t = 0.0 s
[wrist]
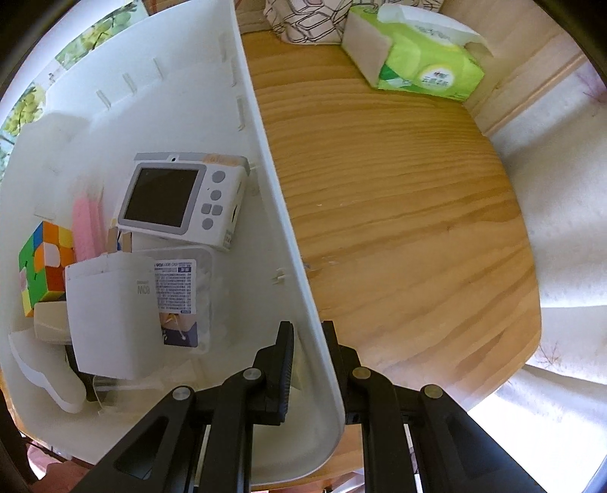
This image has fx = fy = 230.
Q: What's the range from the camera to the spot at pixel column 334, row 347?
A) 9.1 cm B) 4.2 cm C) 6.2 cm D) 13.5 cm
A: A)
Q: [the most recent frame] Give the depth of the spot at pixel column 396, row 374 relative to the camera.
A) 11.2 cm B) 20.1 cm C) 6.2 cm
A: B)
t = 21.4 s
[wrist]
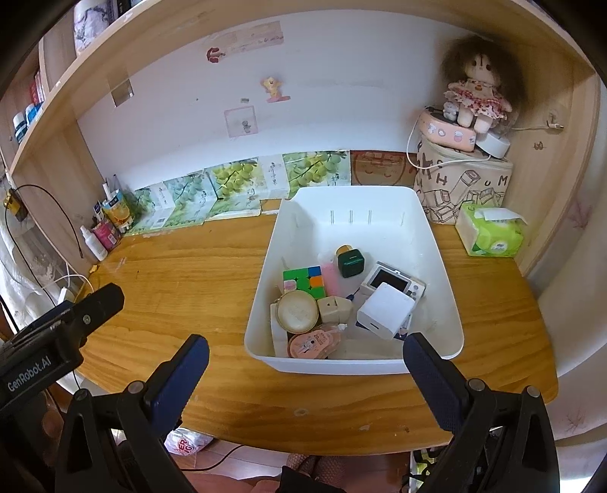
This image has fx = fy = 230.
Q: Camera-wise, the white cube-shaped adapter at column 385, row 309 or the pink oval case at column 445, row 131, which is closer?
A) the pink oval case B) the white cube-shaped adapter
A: B)
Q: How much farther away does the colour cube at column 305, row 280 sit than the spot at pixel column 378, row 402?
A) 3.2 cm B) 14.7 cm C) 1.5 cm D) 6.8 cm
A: D)
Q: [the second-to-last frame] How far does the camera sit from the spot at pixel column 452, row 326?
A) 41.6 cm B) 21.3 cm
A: B)
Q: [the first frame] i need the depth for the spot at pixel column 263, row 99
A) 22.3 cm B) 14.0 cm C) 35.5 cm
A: A)
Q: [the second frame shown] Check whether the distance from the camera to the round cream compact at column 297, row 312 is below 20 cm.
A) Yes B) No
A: B)
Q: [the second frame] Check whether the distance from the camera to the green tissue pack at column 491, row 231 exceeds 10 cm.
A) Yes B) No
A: A)
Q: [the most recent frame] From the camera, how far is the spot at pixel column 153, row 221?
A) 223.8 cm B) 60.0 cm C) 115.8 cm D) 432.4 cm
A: B)
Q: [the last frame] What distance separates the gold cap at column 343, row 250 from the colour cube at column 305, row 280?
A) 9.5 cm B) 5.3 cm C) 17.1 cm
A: A)
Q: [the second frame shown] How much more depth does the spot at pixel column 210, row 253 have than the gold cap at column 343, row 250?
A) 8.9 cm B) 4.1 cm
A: A)
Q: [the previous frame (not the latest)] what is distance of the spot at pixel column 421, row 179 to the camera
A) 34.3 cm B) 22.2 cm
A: B)
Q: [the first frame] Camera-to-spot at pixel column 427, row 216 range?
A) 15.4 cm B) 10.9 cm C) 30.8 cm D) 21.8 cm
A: D)
